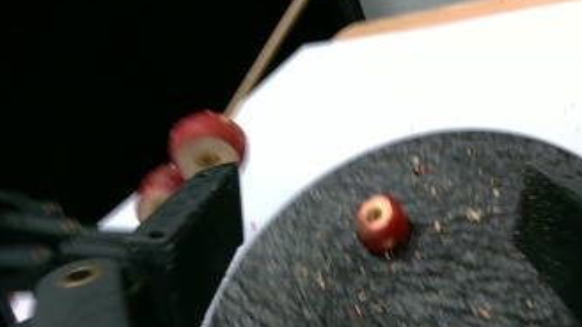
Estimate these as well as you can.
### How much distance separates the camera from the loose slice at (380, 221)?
20.1 centimetres.

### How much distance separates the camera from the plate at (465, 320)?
15.8 centimetres.

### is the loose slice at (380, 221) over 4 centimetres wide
No.

